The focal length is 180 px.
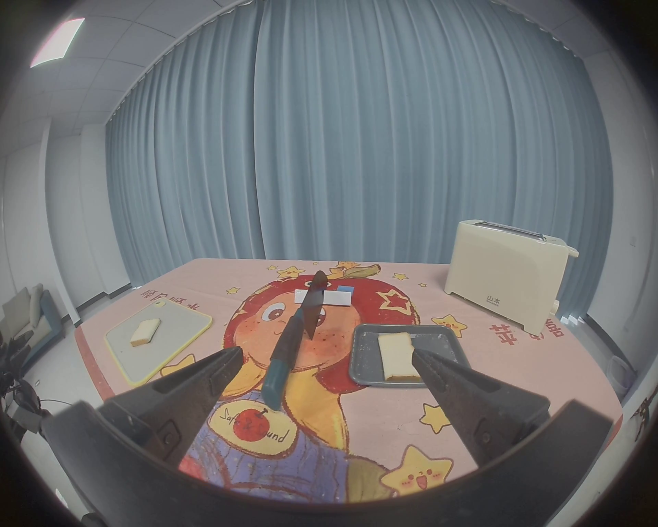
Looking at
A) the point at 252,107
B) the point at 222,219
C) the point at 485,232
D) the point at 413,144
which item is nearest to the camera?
the point at 485,232

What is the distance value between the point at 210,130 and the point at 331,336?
1.525 metres

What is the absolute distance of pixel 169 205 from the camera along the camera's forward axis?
126.7 cm

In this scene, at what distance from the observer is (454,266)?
12.77 inches

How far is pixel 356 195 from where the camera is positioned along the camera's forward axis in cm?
94.2

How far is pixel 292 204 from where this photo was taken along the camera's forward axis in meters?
1.025

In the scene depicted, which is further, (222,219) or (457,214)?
(222,219)

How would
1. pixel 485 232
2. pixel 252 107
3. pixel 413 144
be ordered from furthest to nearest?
1. pixel 252 107
2. pixel 413 144
3. pixel 485 232

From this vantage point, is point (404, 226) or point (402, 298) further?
point (404, 226)

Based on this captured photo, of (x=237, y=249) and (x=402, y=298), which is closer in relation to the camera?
(x=402, y=298)

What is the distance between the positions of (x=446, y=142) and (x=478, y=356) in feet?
3.438

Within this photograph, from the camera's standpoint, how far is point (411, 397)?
0.162 metres

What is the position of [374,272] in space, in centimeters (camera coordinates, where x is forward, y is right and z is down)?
(47.7, 12.4, 2.4)

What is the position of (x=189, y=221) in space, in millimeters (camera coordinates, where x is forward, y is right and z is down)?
(1285, -1209, -372)

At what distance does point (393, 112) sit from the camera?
0.722 metres

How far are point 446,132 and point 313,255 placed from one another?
1084mm

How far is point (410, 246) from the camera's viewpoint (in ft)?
3.249

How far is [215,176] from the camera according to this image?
3.522ft

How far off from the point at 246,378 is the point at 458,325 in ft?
1.107

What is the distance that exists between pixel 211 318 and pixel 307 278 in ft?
0.809

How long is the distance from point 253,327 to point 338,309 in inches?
6.28

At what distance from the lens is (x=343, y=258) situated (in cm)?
110.7

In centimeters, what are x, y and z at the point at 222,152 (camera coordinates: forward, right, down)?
(96.7, -70.8, -74.6)
